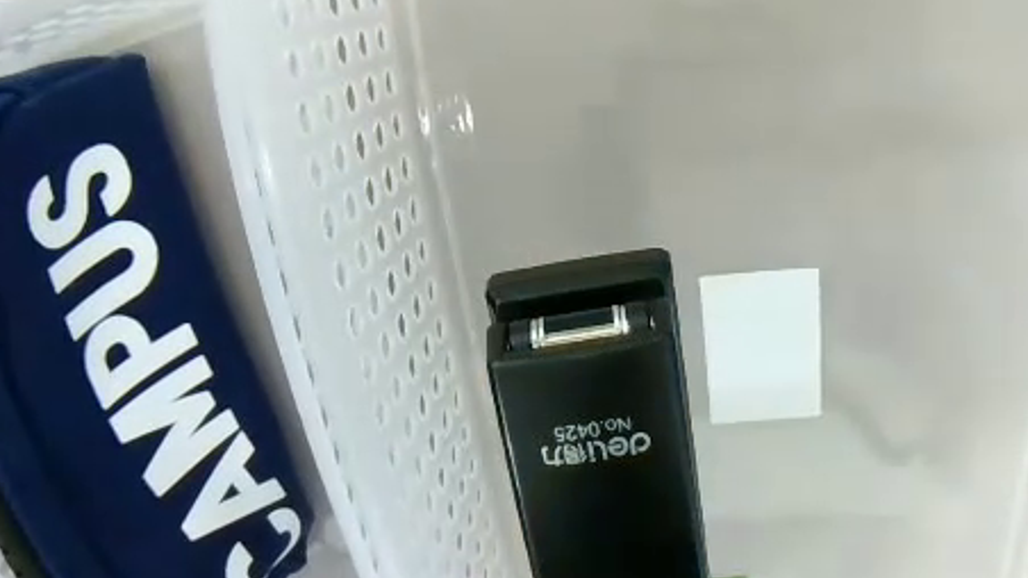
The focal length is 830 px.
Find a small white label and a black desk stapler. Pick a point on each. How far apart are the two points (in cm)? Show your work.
Small white label: at (765, 342), depth ≈ 24.5 cm
Black desk stapler: at (617, 535), depth ≈ 12.1 cm
Difference across the image ≈ 5.9 cm
Depth difference = 24.5 − 12.1 = 12.4 cm
Total distance = √(difference across the image² + depth difference²) = √(5.9² + 12.4²) = 13.7 cm
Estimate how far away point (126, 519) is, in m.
0.206
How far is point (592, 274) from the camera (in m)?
0.126
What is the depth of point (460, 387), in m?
0.249
